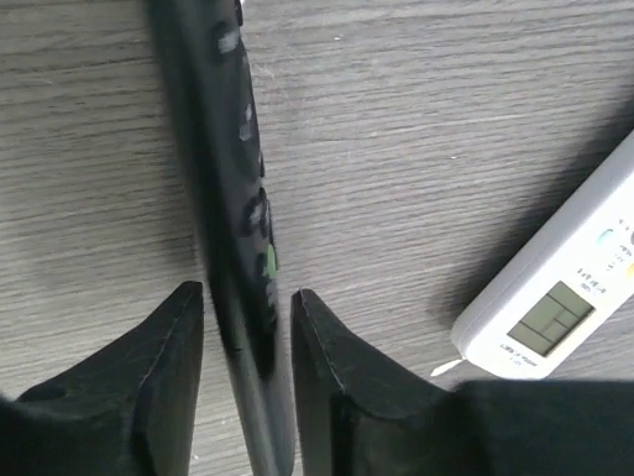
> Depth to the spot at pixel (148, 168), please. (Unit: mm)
134 millimetres
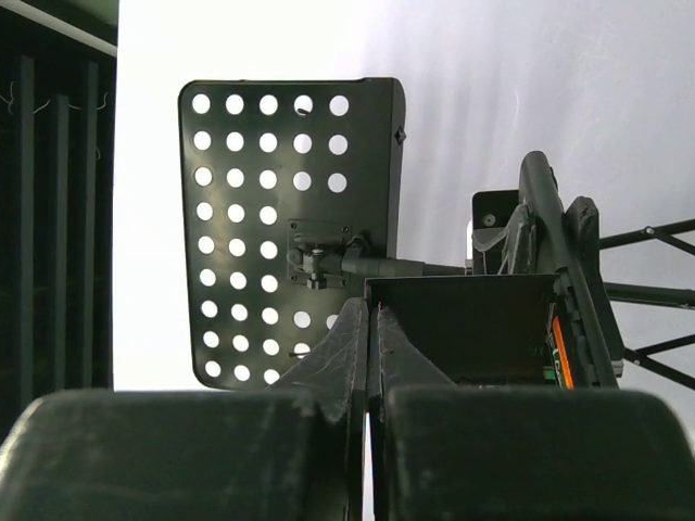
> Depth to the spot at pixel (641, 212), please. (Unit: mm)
594 millimetres
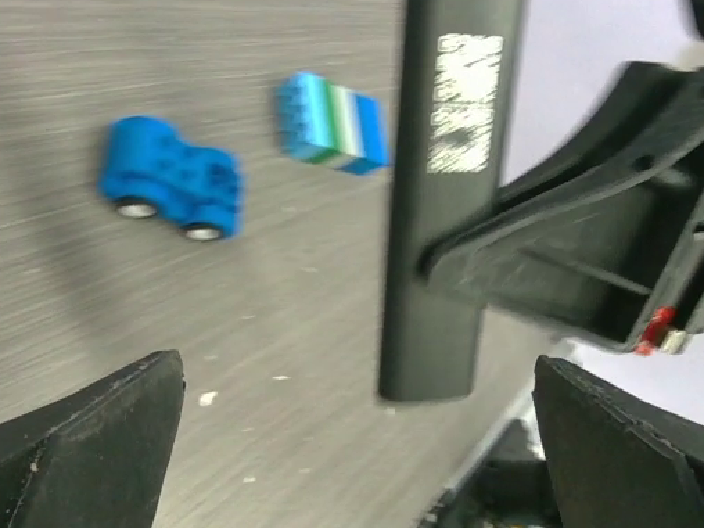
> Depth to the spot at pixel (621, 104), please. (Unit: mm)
223 millimetres
